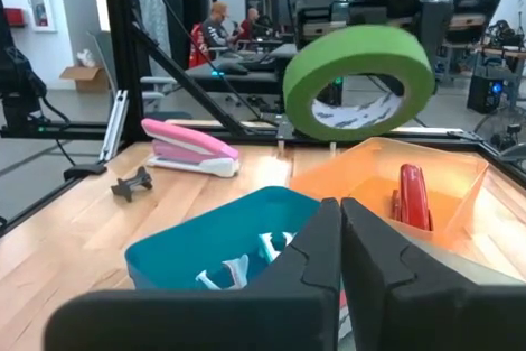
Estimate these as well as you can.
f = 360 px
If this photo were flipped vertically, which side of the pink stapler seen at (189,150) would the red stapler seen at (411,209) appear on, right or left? right
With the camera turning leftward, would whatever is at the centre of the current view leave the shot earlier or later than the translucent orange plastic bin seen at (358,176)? later
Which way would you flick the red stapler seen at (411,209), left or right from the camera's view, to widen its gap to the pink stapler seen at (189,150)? right
